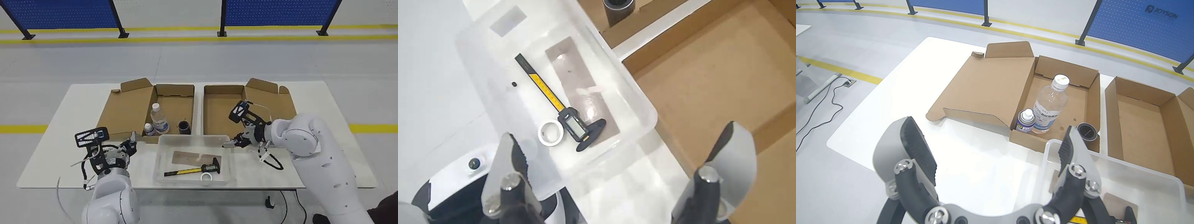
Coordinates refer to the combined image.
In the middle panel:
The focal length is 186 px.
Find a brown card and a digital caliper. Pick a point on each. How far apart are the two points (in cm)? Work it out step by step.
Brown card: pixel (572, 67), depth ~ 35.3 cm
Digital caliper: pixel (544, 90), depth ~ 34.7 cm
Offset across the image ~ 6.8 cm
Depth offset = 35.3 - 34.7 = 0.6 cm
Straight-line distance = sqrt(offset across the image**2 + depth offset**2) = sqrt(6.8**2 + 0.6**2) = 6.8 cm
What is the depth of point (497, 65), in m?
0.370
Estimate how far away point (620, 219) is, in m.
0.310
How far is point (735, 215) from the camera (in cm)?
24.0
